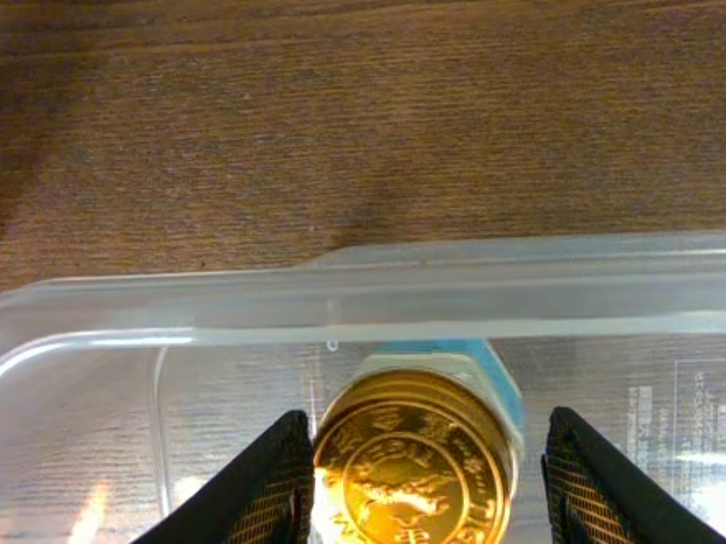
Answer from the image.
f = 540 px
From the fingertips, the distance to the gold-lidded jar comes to 6 mm.
